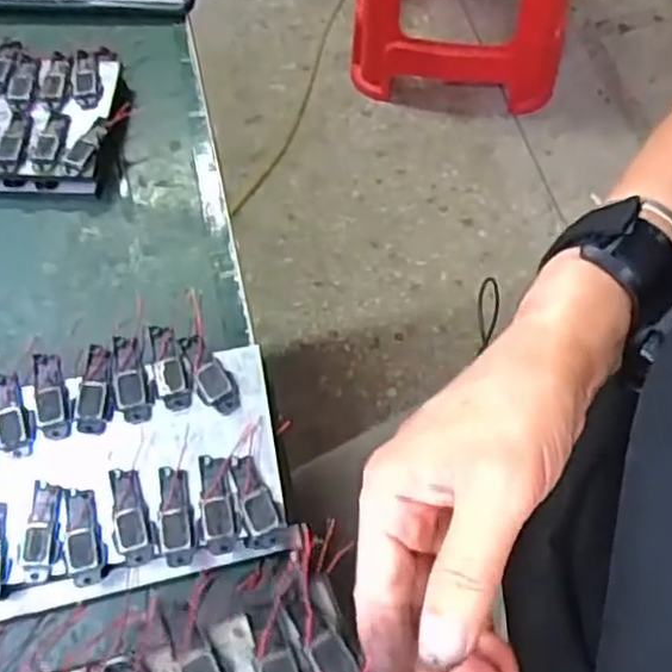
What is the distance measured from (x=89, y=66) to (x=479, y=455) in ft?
1.057

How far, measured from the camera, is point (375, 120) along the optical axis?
126.1 cm

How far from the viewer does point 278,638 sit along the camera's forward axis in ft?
0.839

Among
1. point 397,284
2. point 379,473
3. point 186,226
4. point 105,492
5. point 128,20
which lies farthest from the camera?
point 397,284

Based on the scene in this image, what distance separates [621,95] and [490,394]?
1.204 meters

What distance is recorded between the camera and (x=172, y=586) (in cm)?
32.7

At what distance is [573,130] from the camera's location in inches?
49.72

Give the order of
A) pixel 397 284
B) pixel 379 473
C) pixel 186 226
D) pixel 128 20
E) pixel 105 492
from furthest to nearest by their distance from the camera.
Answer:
pixel 397 284, pixel 128 20, pixel 186 226, pixel 105 492, pixel 379 473

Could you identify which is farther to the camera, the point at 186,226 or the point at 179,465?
the point at 186,226

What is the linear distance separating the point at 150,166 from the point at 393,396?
2.381 ft

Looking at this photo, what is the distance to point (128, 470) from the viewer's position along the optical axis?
1.072 ft

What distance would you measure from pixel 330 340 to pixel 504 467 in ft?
2.967

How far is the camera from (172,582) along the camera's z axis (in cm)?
32.7

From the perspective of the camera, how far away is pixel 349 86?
1.333 m

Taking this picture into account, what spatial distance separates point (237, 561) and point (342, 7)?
1262mm

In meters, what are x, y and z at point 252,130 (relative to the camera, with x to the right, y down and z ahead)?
(-0.145, -0.355, 1.279)

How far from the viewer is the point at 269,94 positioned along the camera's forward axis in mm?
1286

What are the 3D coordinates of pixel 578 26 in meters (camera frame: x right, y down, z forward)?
(0.442, -0.563, 1.328)

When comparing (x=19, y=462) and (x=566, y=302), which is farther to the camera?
(x=19, y=462)

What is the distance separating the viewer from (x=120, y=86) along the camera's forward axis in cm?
43.0

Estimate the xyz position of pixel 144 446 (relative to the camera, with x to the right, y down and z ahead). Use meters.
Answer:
(-0.083, 0.047, 0.331)

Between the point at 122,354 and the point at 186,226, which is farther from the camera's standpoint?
the point at 186,226

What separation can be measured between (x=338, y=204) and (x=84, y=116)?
0.849 meters
